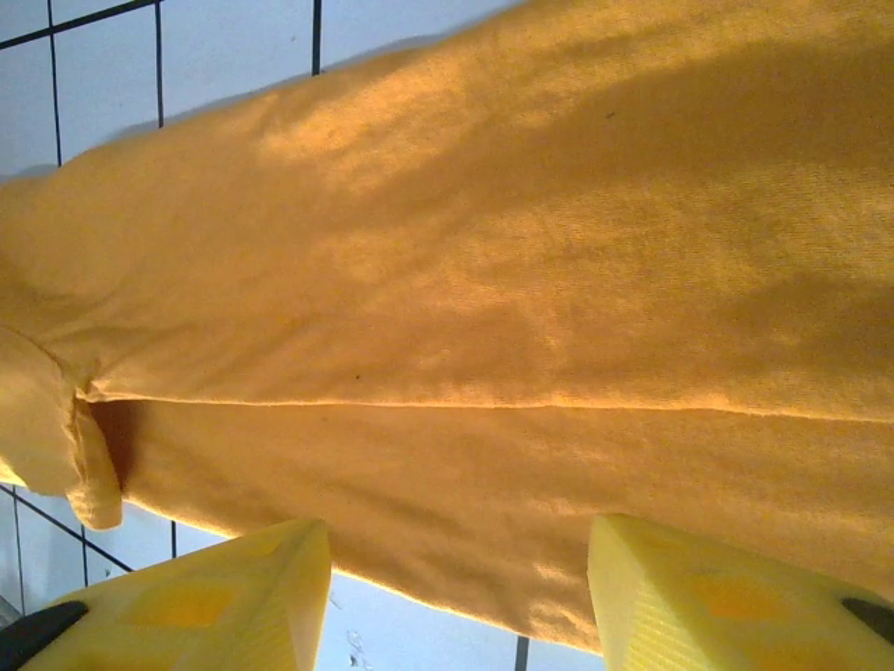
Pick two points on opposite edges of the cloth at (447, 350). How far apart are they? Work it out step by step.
Actual size ≈ 18.2 cm
Edges: (447, 41), (447, 607)
Apparent size = 607 - 41 = 566 px
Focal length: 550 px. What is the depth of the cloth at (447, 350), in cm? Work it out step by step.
Depth = focal length · actual size / apparent size = 550 · 18.2 / 566 = 17.7 cm
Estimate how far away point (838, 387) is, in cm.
12.3
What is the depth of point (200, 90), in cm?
23.4
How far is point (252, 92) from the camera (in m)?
0.22
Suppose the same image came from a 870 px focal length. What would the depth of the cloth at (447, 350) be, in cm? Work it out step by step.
Depth = focal length · actual size / apparent size = 870 · 18.2 / 566 = 28.0 cm
